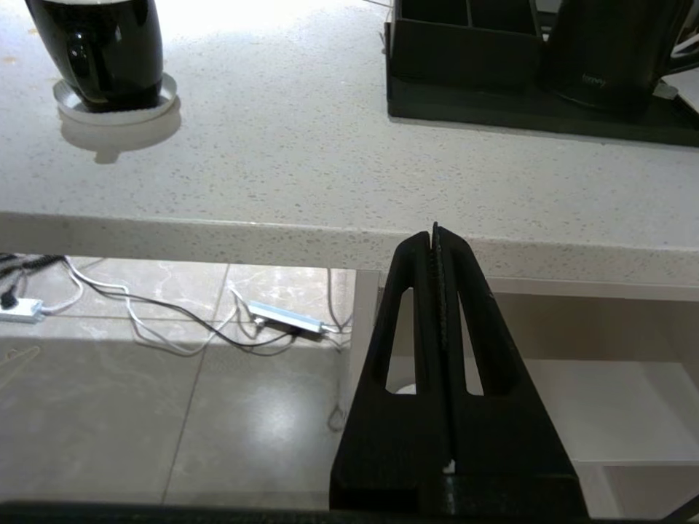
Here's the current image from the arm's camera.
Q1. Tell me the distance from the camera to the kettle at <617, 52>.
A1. 46.2 cm.

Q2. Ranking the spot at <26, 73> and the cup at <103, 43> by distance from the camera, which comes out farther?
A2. The spot at <26, 73>.

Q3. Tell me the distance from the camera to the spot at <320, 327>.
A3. 133.1 cm.

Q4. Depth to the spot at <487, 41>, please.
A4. 47.7 cm.

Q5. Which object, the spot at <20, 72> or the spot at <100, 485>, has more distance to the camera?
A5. The spot at <100, 485>.

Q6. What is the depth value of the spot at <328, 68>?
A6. 51.6 cm.

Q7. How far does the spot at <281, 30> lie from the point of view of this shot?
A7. 59.2 cm.

